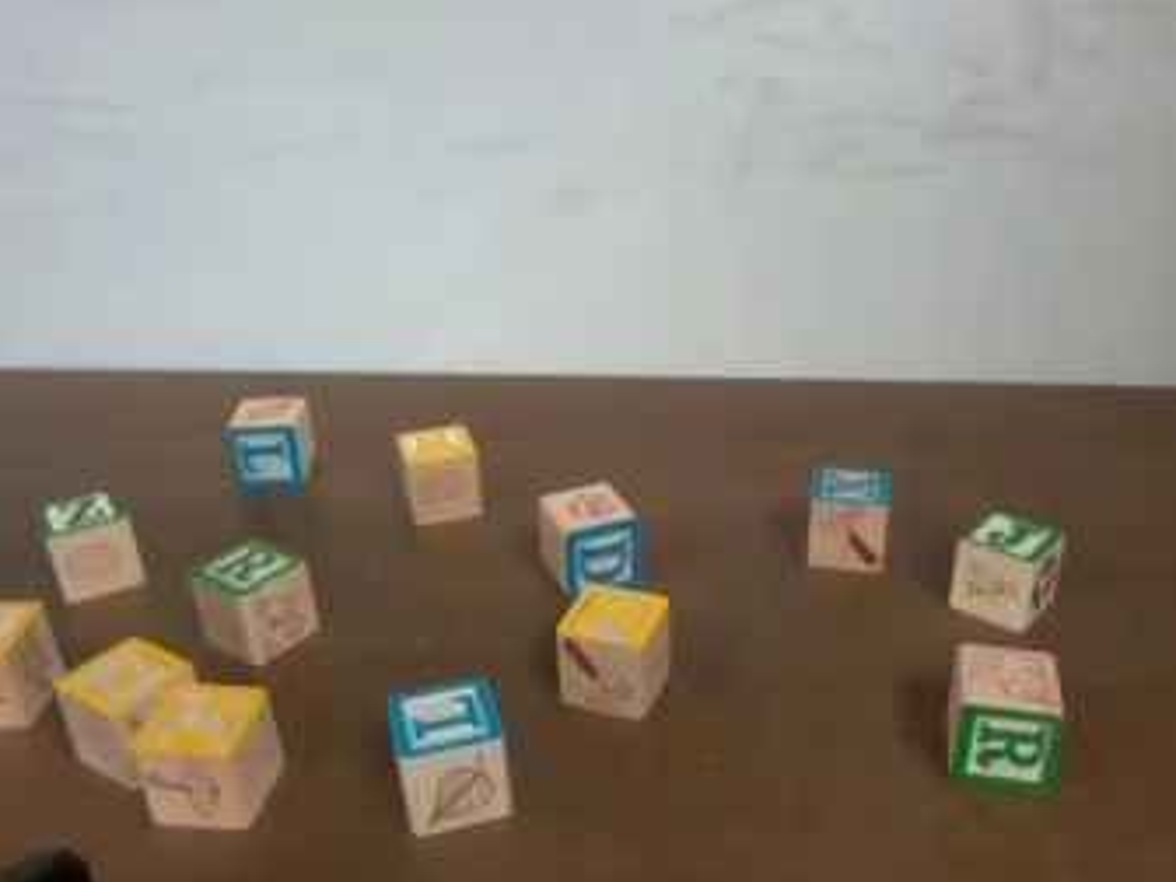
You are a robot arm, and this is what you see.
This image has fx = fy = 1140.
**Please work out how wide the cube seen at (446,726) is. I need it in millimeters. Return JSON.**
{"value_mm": 28}

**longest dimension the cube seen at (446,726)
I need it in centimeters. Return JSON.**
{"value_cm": 4.0}

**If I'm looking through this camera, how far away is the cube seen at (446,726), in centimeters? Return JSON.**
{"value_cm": 33.0}

